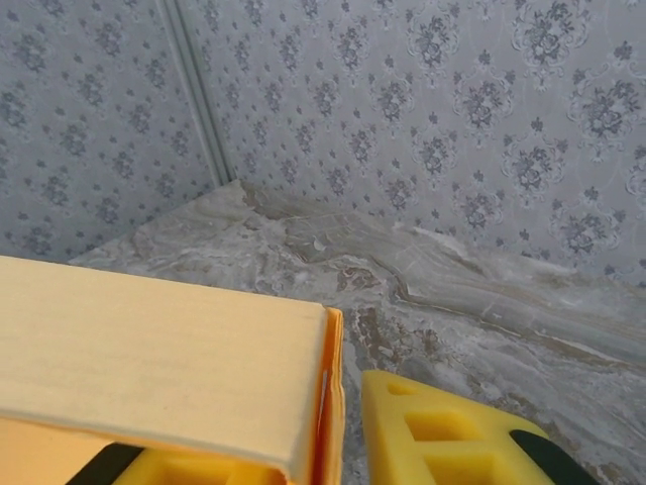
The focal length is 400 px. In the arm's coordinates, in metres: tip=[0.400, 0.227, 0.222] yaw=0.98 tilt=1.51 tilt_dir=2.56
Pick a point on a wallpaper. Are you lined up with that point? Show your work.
Wallpaper: pixel (480, 121)
Spot straight below the gripper: (328, 392)
Gap right in the picture: about 0.168 m
Gap up in the picture: about 0.375 m
Picture right, in the arm's axes = (cos(yaw), sin(yaw)) = (cos(0.98), sin(0.98)) = (0.557, 0.830)
Picture up, in the arm's axes = (-sin(yaw), cos(yaw)) = (-0.830, 0.557)
Move = gap right * picture right + gap up * picture up = 0.168 * (0.557, 0.830) + 0.375 * (-0.830, 0.557) = (-0.218, 0.348) m
Target = tip + move = (0.400, 0.227) + (-0.218, 0.348) = (0.182, 0.575) m
Distance to move = sqrt((-0.218)^2 + 0.348^2) = 0.411 m
Lined up (within 0.02 m)? 0.411 >= 0.02, so no
